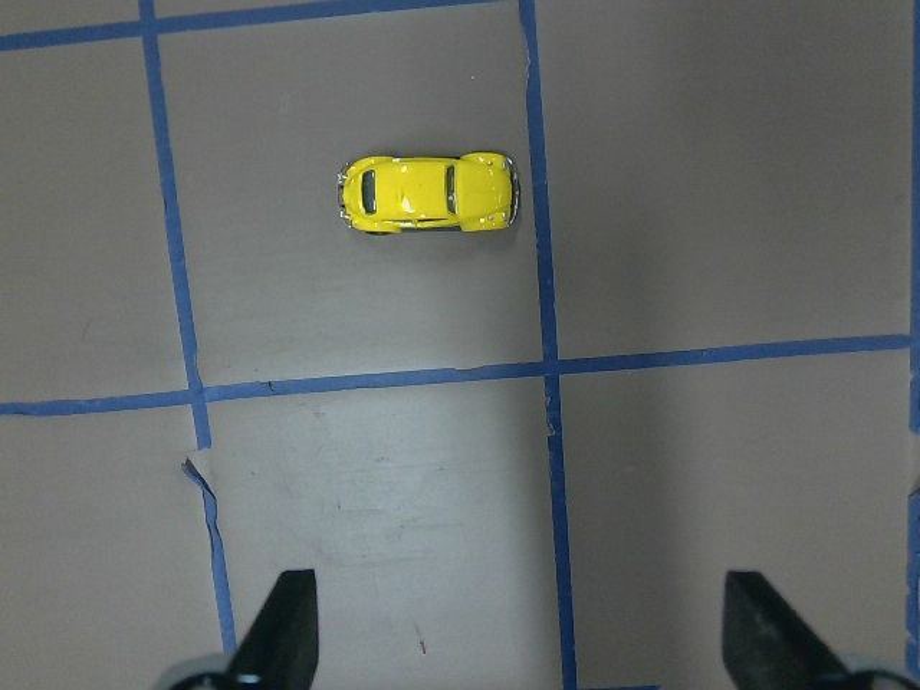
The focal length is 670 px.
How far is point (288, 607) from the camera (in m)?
0.13
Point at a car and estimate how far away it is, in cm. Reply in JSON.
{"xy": [391, 194], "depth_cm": 40.2}
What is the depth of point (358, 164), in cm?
41.1
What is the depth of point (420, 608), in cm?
47.5
